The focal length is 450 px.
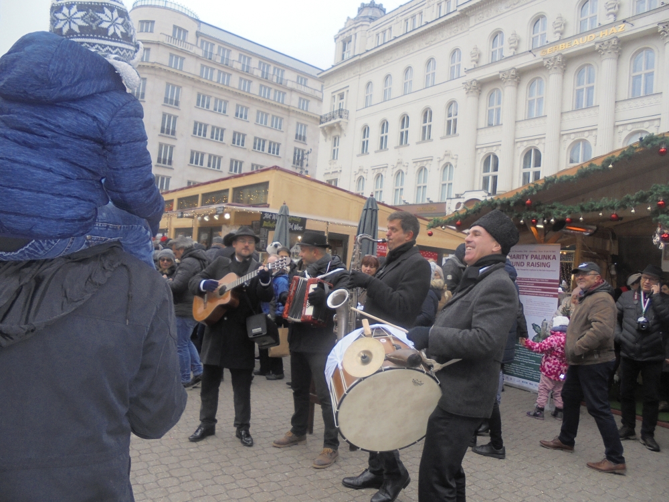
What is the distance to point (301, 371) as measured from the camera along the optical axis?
15.2 ft

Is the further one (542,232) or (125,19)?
(542,232)

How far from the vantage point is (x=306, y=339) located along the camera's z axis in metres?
4.45

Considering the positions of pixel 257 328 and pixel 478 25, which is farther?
pixel 478 25

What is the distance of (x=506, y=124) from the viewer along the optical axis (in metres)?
26.1

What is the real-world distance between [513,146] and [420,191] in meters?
6.94

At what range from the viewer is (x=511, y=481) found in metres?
4.35

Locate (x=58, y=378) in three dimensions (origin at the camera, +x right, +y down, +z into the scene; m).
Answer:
(-0.76, 0.35, 1.26)

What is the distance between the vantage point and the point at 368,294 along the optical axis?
3590 mm

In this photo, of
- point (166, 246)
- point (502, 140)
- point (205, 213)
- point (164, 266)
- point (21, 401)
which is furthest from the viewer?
point (502, 140)

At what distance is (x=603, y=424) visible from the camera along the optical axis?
15.3 feet

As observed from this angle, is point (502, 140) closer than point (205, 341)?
No

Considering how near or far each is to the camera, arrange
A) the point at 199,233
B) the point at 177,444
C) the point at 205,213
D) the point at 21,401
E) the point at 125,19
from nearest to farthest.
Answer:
the point at 21,401 < the point at 125,19 < the point at 177,444 < the point at 205,213 < the point at 199,233

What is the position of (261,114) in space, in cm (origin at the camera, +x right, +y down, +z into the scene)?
(-841, -1578, 5256)

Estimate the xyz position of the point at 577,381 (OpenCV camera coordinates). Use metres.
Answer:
(2.72, 1.46, 5.07)

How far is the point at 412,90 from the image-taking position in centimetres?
3234

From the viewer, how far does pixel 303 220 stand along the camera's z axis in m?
14.5

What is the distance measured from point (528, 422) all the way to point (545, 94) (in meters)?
23.5

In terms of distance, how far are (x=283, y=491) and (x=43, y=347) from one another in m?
3.05

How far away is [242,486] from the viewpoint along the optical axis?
3.78 m

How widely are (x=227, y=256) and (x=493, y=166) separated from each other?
984 inches

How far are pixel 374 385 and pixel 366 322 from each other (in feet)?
1.26

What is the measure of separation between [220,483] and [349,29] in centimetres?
4033
